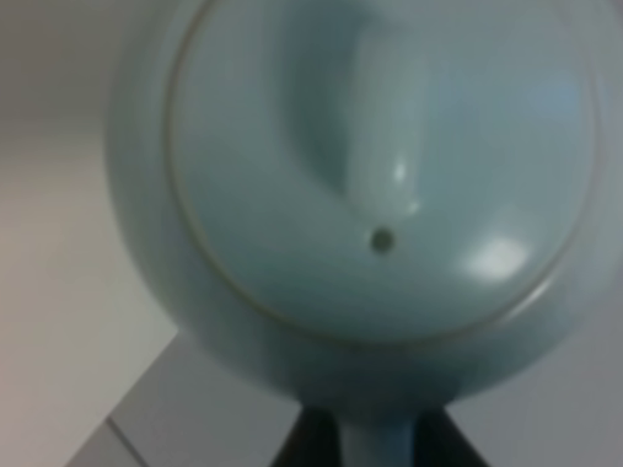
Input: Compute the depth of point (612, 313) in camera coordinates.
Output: approx. 363 mm
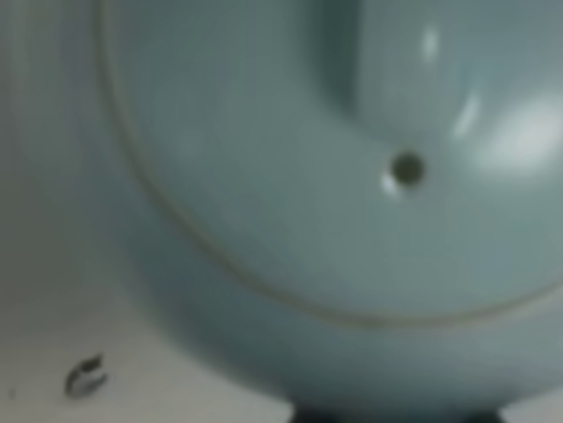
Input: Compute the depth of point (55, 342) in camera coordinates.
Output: approx. 220 mm
